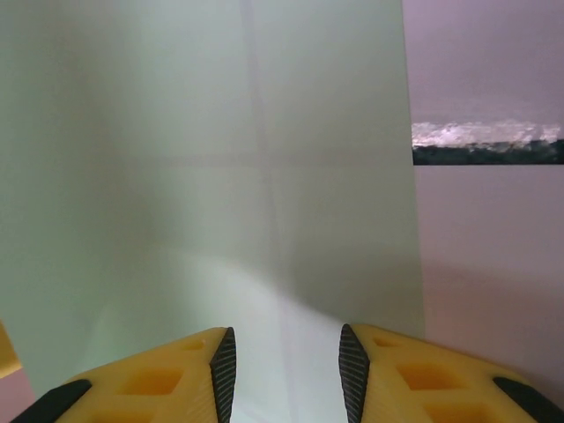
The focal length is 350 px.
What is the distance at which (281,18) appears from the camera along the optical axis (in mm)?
82

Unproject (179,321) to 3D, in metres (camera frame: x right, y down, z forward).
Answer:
(-0.047, 0.049, 0.159)

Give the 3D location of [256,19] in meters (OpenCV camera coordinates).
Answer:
(-0.006, -0.049, 0.087)

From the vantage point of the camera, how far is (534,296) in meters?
0.062

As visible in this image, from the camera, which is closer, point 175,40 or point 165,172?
point 175,40

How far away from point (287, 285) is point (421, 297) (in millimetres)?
40

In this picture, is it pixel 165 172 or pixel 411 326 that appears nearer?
pixel 411 326

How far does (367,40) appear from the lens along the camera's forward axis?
70 mm

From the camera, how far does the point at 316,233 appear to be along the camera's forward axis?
0.301ft

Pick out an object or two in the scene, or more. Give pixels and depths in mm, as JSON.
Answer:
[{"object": "flat paper", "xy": [220, 159], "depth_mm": 110}]

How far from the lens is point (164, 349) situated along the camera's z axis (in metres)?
0.077

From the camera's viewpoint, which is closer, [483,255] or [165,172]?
[483,255]

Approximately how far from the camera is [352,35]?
2.82 inches

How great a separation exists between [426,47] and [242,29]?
0.161 feet

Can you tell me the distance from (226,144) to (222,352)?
0.059m

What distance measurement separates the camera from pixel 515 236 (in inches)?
2.41

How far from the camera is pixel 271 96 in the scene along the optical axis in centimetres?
9.0

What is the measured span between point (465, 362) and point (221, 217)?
80mm
